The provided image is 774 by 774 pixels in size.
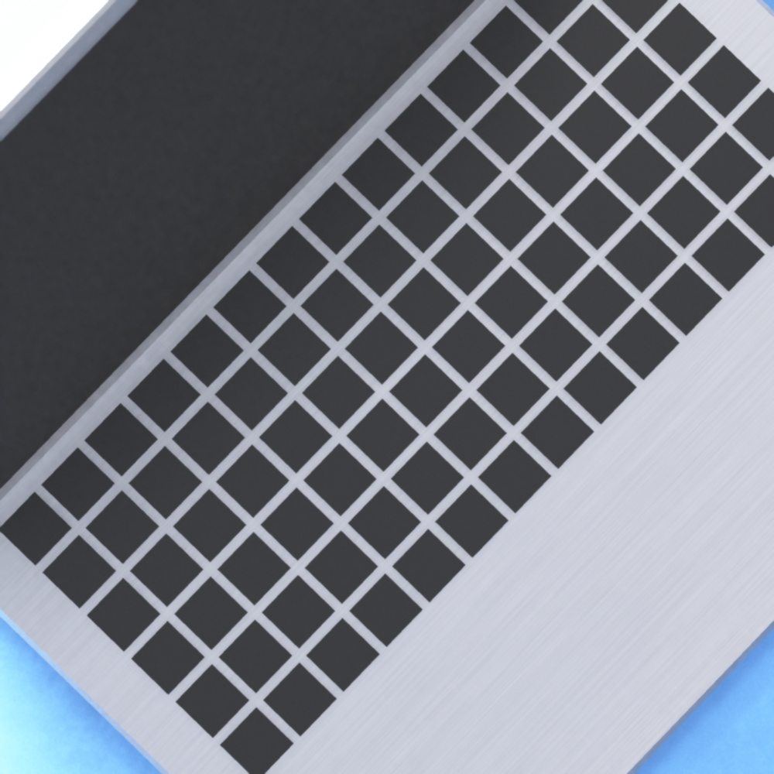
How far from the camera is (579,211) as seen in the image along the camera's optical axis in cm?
66.3

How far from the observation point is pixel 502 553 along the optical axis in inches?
26.04

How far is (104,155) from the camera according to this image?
0.540 m

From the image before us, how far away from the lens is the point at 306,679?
0.659 m

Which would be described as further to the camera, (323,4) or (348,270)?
(348,270)

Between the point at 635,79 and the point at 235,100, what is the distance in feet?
0.486

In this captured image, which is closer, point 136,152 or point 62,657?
point 136,152

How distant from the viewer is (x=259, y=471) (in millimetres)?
661

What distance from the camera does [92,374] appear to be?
25.28 inches

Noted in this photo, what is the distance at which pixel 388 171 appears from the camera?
0.664 metres

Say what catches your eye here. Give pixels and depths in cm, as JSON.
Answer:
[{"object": "laptop", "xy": [389, 375], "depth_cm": 66.2}]

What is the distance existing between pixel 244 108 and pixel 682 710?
231mm

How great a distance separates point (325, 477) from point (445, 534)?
41mm

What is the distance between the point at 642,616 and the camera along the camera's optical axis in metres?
0.661

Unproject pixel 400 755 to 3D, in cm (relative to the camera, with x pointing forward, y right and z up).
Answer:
(66.0, 0.4, -11.3)

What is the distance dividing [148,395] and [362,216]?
0.086 metres

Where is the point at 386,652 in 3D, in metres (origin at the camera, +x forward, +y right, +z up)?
(0.661, 0.000, -0.082)

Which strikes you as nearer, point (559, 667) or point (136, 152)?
point (136, 152)
